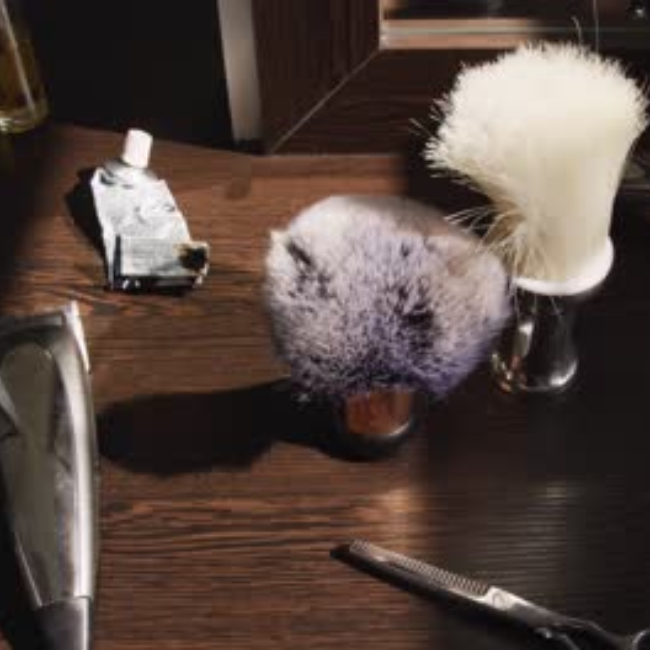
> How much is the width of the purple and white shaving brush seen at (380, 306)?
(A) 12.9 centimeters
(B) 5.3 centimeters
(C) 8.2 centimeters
C
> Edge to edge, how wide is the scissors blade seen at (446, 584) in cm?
0.8 centimeters.
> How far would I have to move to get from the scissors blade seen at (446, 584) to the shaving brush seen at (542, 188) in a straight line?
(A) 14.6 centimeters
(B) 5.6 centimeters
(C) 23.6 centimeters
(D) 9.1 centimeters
A
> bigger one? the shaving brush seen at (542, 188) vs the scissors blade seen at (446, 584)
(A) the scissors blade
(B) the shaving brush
B
